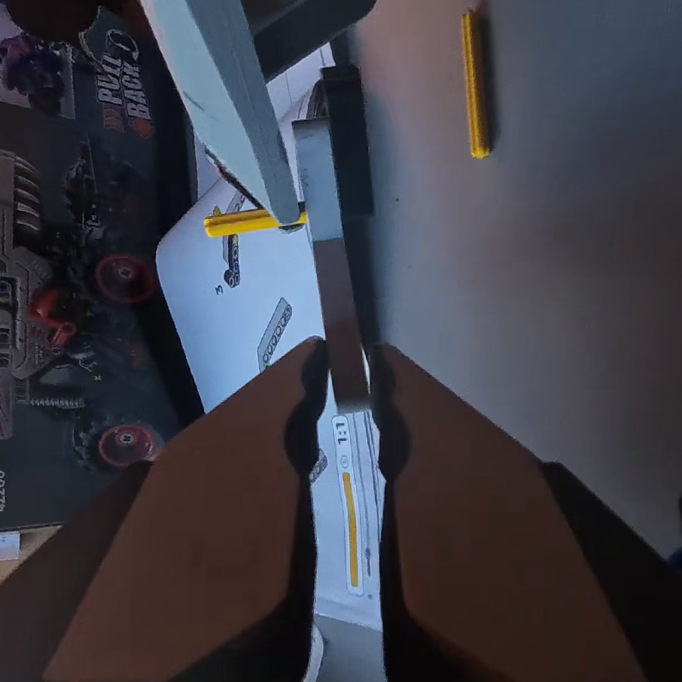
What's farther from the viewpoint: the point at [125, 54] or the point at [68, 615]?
The point at [125, 54]

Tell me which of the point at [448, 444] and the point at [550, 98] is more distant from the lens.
The point at [550, 98]

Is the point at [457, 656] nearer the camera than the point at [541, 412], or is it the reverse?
The point at [457, 656]

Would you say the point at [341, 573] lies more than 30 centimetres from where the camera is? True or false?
False

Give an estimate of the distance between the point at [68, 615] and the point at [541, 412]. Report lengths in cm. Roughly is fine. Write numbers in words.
Eleven centimetres

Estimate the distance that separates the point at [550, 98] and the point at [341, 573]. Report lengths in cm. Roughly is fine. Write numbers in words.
Sixteen centimetres

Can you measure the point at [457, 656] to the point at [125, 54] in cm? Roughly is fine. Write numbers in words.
Thirty-six centimetres

